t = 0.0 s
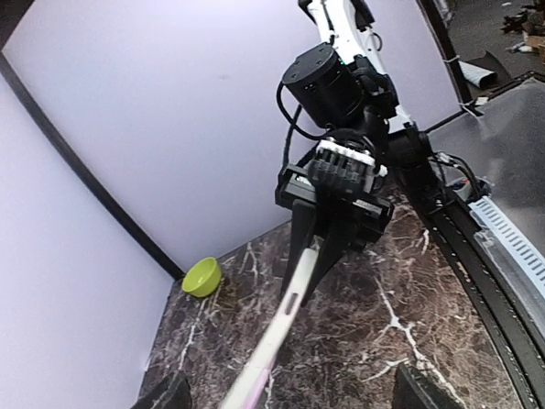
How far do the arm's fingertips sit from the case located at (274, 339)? 0.107 metres
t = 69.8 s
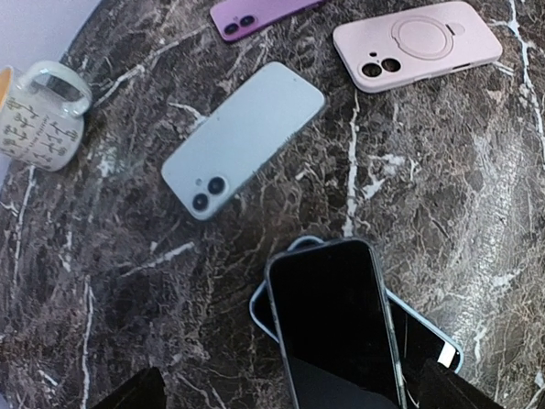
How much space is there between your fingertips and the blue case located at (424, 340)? 0.137 metres
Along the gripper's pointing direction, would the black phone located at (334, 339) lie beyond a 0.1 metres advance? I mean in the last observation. No
